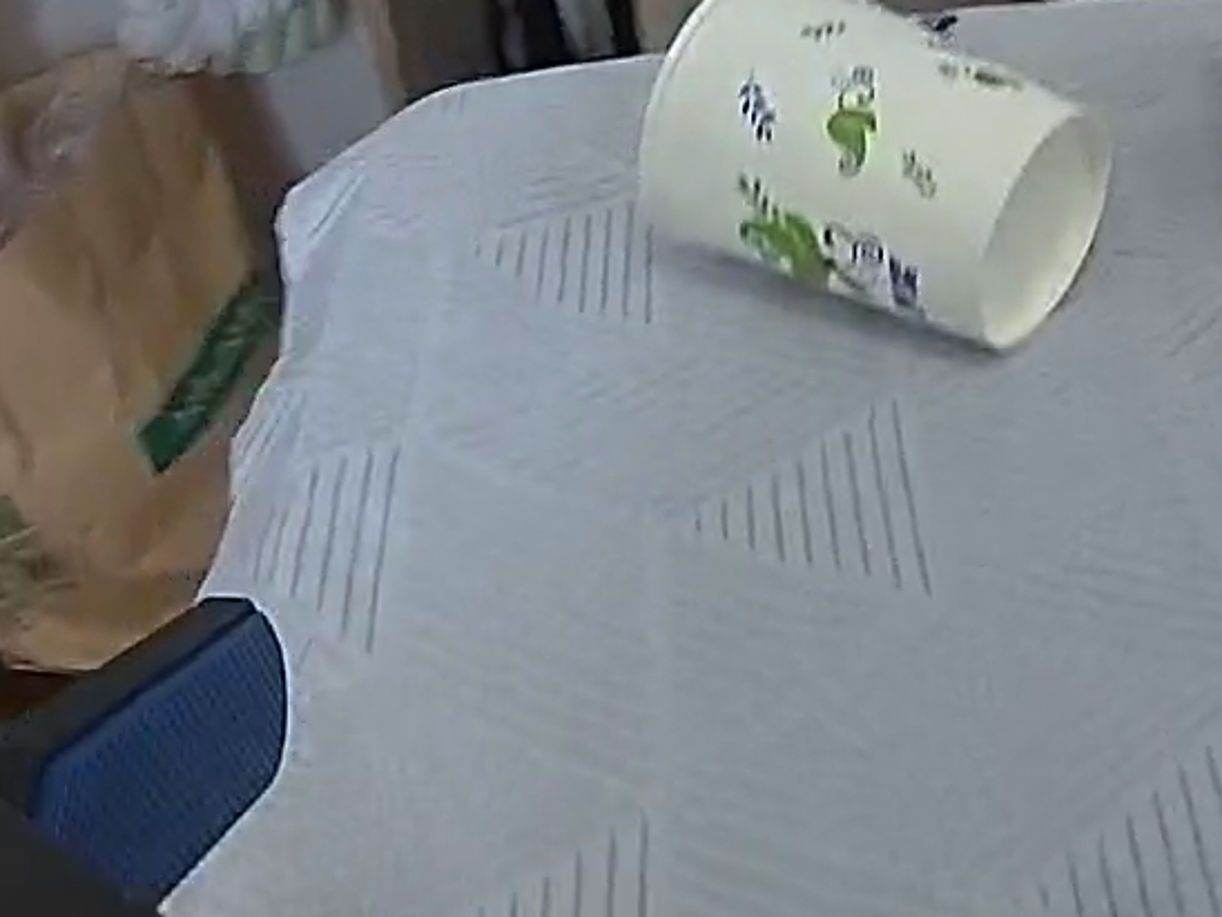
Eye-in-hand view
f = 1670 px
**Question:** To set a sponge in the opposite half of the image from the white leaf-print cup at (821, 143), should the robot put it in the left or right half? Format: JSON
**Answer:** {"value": "left"}

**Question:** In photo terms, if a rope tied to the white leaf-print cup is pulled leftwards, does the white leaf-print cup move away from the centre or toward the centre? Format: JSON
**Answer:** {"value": "toward the centre"}

